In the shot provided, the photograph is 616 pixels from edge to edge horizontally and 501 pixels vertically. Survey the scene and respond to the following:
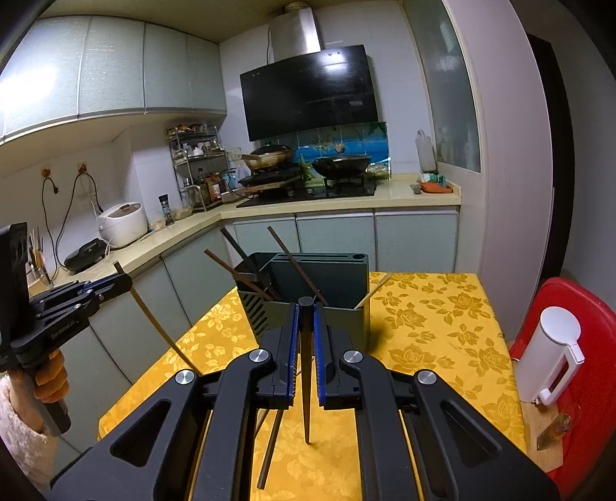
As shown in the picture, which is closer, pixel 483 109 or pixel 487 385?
pixel 487 385

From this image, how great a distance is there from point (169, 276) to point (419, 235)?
3.655ft

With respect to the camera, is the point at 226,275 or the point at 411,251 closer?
the point at 411,251

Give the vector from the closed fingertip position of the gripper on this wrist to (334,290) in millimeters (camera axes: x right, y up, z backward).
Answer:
(44, -21, -236)

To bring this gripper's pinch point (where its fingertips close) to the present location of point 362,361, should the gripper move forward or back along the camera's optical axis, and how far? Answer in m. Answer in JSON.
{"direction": "back", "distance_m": 0.057}

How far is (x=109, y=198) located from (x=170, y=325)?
3.101ft

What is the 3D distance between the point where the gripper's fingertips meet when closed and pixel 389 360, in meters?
0.291

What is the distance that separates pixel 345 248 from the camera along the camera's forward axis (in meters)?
1.099

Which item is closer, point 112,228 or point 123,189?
point 112,228

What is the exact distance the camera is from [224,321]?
0.515 m

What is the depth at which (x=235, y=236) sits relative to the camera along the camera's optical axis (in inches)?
50.12

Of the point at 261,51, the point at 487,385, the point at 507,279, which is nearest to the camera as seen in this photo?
the point at 487,385

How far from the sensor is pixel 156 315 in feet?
2.702

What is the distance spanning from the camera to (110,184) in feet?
3.550

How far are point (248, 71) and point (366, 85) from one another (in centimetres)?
79.2

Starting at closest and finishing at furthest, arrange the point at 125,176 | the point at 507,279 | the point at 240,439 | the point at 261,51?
the point at 240,439, the point at 507,279, the point at 125,176, the point at 261,51

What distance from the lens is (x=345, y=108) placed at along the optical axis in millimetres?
1194

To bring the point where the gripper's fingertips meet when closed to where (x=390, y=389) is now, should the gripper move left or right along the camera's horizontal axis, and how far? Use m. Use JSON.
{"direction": "right", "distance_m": 0.024}

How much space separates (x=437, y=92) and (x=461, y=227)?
0.732m

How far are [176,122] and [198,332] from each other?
1441 millimetres

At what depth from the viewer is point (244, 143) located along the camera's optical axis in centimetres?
159.9

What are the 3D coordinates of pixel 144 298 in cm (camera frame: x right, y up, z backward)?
(-64.6, -18.2, -77.5)

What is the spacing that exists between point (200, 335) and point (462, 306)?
0.580 metres

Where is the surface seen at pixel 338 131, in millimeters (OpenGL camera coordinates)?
(211, 780, -1383)

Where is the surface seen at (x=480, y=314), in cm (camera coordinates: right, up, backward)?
(35.6, -12.5, -37.6)

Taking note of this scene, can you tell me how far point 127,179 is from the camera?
3.536ft

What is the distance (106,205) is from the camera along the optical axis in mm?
1066
